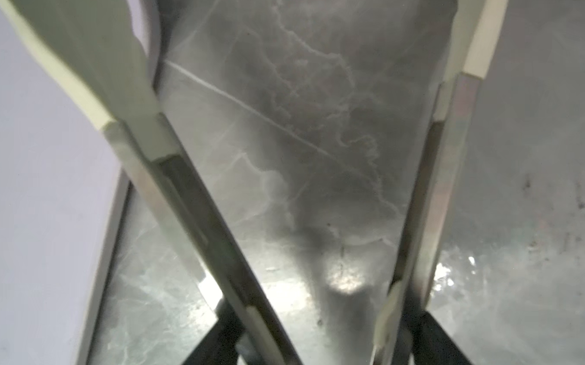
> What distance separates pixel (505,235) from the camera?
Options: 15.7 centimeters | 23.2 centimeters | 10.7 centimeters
10.7 centimeters
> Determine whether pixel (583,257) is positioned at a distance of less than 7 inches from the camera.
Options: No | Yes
Yes
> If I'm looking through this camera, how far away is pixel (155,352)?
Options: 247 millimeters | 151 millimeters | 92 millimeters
151 millimeters
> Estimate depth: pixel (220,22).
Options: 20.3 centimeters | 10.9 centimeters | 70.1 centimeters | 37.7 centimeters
10.9 centimeters
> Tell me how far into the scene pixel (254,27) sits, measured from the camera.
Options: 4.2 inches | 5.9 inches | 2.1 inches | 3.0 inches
4.2 inches
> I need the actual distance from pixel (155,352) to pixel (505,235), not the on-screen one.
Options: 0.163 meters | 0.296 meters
0.163 meters
